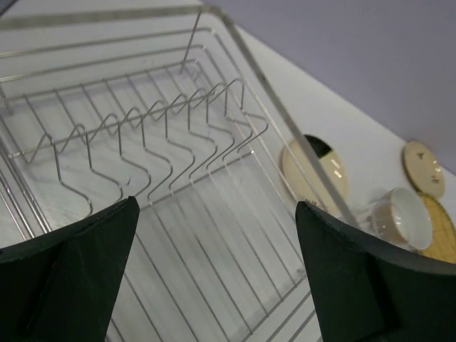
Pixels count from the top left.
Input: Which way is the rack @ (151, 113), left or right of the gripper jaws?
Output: Left
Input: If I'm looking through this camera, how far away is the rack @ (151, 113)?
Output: 39.3 centimetres
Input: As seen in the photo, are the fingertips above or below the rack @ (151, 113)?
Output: Below
